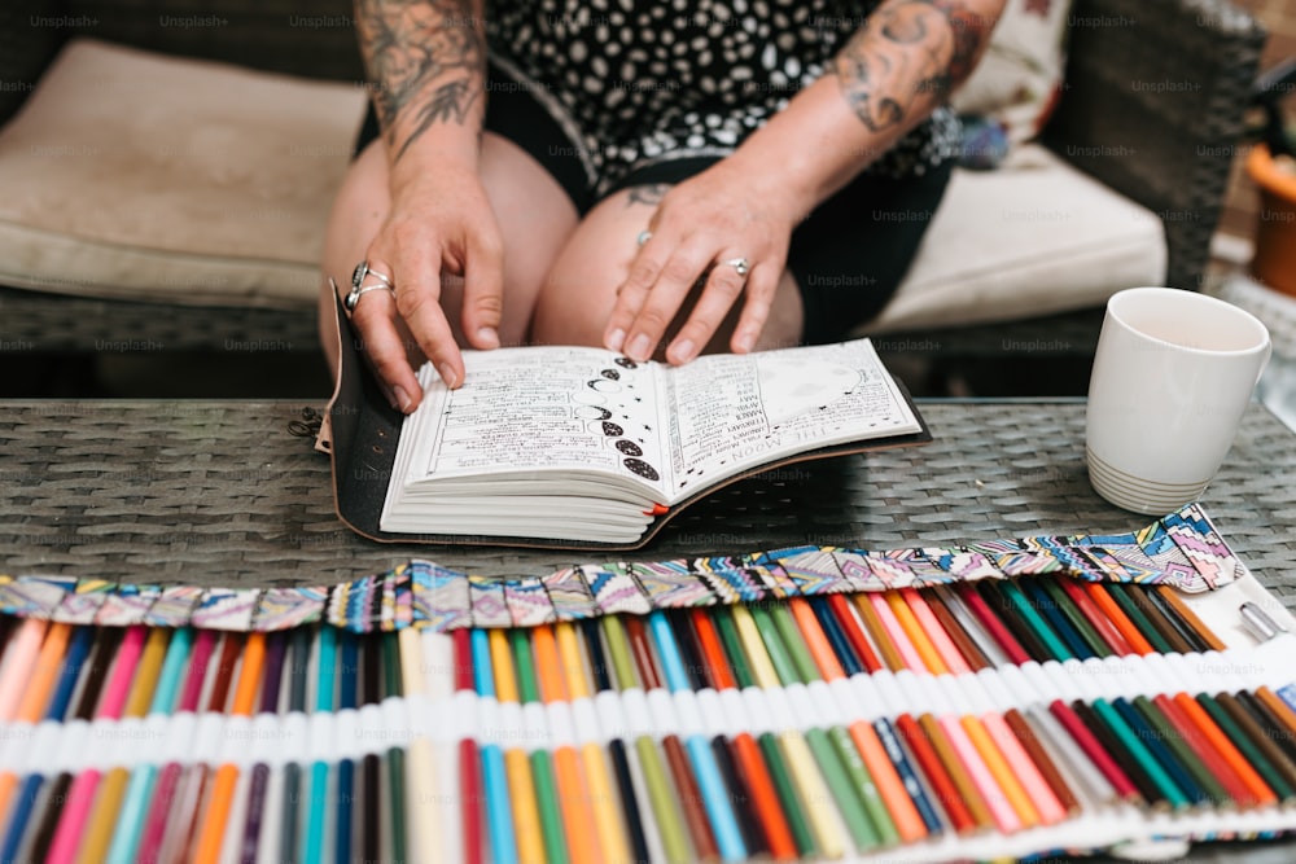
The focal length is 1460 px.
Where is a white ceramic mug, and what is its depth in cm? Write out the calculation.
Position in the image: (1168, 394)
Edges: (1129, 508), (1202, 295)
Size in pixels = √((1202 - 1129)² + (508 - 295)²) = 225 px
Actual size ≈ 12.3 cm
Distance = focal length · actual size / size in pixels = 1460 · 12.3 / 225 = 79.8 cm
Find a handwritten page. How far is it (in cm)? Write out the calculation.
Position in the image: (542, 415)
Edges: (425, 420), (656, 412)
Size in pixels = √((656 - 425)² + (420 - 412)²) = 231 px
Actual size ≈ 12.5 cm
Distance = focal length · actual size / size in pixels = 1460 · 12.5 / 231 = 79.0 cm
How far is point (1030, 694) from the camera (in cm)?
69.1
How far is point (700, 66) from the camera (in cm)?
103.4
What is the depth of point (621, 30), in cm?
102.7
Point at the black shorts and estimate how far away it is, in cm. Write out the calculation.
Position in the image: (818, 246)
Edges: (372, 112), (911, 257)
Size in pixels = √((911 - 372)² + (257 - 112)²) = 558 px
Actual size ≈ 40.7 cm
Distance = focal length · actual size / size in pixels = 1460 · 40.7 / 558 = 106.5 cm
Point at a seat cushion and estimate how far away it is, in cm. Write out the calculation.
Position in the image: (1025, 248)
Edges: (859, 328), (1155, 214)
Size in pixels = √((1155 - 859)² + (328 - 214)²) = 317 px
Actual size ≈ 25.7 cm
Distance = focal length · actual size / size in pixels = 1460 · 25.7 / 317 = 118.4 cm
